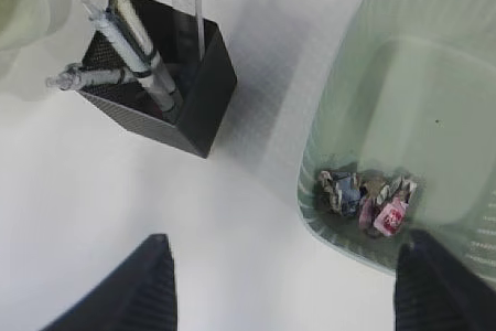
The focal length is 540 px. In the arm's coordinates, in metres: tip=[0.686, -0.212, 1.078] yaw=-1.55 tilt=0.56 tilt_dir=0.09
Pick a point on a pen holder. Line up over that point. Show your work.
Pen holder: pixel (205, 83)
Where the gripper would land: (292, 216)
Error right in the picture ≈ -0.056 m
Error up in the picture ≈ 0.089 m
Picture right, in the arm's axes = (cos(yaw), sin(yaw)) = (cos(-1.55), sin(-1.55)) = (0.021, -1.000)
Picture up, in the arm's axes = (-sin(yaw), cos(yaw)) = (1.000, 0.021)
Move = error right · picture right + error up · picture up = -0.056 · (0.021, -1.000) + 0.089 · (1.000, 0.021) = (0.088, 0.058) m
New position = tip + move = (0.686, -0.212) + (0.088, 0.058) = (0.774, -0.154) m
Length of the move = √(0.088² + 0.058²) = 0.105 m
Lined up to begin with (within 0.02 m)? 0.105 ≥ 0.02, so no
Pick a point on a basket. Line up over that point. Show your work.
Basket: pixel (453, 88)
Where the gripper would land: (292, 216)
Error right in the picture ≈ 0.130 m
Error up in the picture ≈ 0.101 m
Picture right, in the arm's axes = (cos(yaw), sin(yaw)) = (cos(-1.55), sin(-1.55)) = (0.021, -1.000)
Picture up, in the arm's axes = (-sin(yaw), cos(yaw)) = (1.000, 0.021)
Move = error right · picture right + error up · picture up = 0.130 · (0.021, -1.000) + 0.101 · (1.000, 0.021) = (0.104, -0.128) m
New position = tip + move = (0.686, -0.212) + (0.104, -0.128) = (0.790, -0.340) m
Length of the move = √(0.104² + (-0.128)²) = 0.165 m
Lined up to begin with (within 0.02 m)? 0.165 ≥ 0.02, so no
